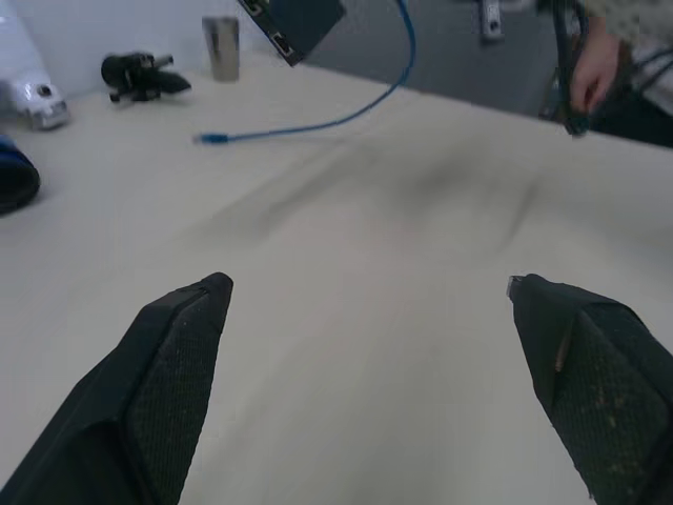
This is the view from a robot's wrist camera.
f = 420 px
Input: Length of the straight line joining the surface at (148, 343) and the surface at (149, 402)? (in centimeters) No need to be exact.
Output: Roughly 1 centimeter.
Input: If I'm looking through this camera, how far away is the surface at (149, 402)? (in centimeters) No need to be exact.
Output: About 6 centimeters.
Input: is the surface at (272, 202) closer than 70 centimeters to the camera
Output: Yep
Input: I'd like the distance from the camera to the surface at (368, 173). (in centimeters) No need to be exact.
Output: Looks like 45 centimeters.
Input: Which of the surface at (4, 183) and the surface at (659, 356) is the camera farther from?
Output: The surface at (4, 183) is further.
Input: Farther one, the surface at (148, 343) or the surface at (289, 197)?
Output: That would be the surface at (289, 197).
